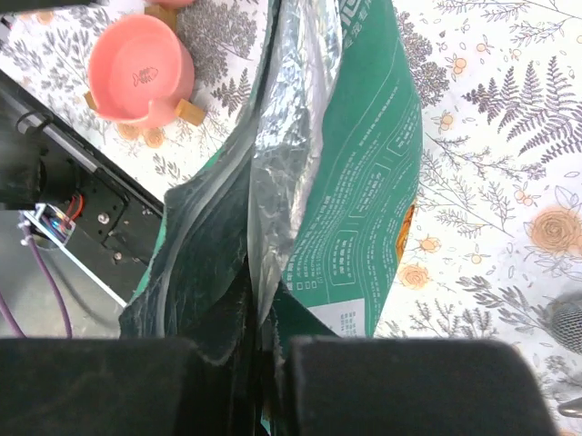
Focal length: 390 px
20cm — is pixel (478, 78) closer than that to the camera?
Answer:
no
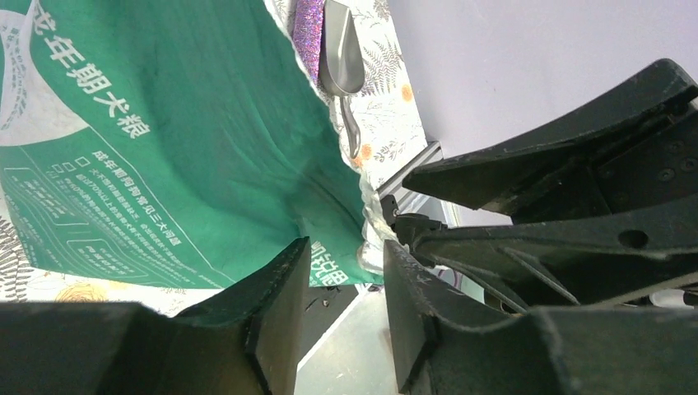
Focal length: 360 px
100cm — is pixel (665, 17) closer than that to the camera?
Answer:
yes
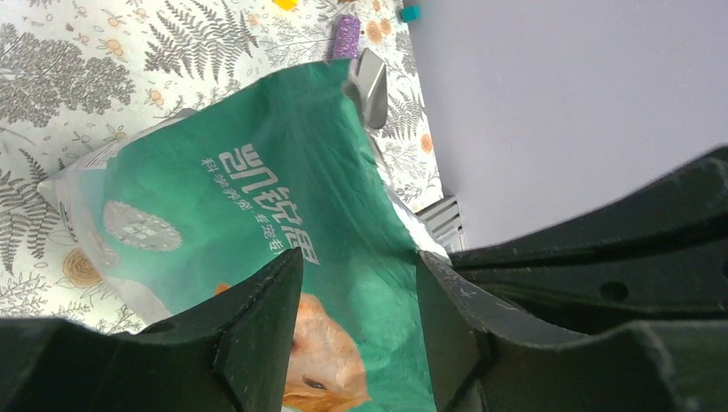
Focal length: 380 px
10cm — is pixel (214, 359) closer than that to the camera?
Answer:
yes
